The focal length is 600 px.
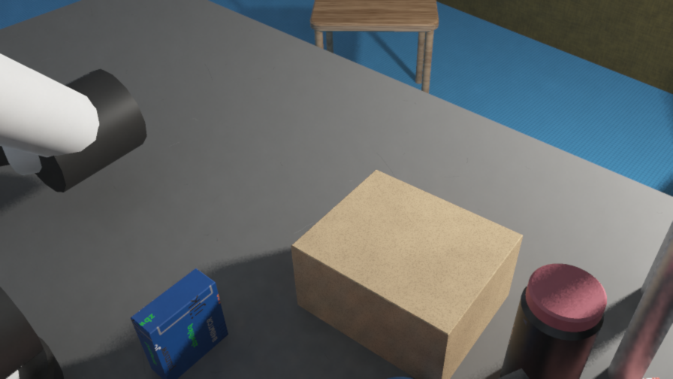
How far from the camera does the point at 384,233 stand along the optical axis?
55.6cm

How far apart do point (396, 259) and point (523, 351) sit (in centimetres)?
13.0

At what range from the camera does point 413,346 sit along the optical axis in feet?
1.674

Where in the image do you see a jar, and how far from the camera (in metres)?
[556,323], 0.427 metres

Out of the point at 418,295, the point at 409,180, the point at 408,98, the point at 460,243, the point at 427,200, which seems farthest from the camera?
the point at 408,98

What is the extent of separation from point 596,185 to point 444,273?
317 millimetres

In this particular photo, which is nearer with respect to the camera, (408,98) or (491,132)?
(491,132)

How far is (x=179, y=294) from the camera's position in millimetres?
520

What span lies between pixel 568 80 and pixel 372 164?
2086 mm

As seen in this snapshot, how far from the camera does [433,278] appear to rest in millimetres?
513

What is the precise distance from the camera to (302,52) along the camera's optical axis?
1006 millimetres

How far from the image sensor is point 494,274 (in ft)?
1.699

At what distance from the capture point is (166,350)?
20.27 inches

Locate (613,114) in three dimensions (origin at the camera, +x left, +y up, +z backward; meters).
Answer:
(-1.096, 0.296, -2.371)

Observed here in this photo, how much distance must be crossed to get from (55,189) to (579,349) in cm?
55.8

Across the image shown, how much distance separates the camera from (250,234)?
68.3 centimetres

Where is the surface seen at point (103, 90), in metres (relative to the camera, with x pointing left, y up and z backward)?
(0.257, 0.109, -0.661)

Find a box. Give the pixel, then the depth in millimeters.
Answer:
(405, 274), 518 millimeters

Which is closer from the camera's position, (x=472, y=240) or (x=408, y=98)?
(x=472, y=240)
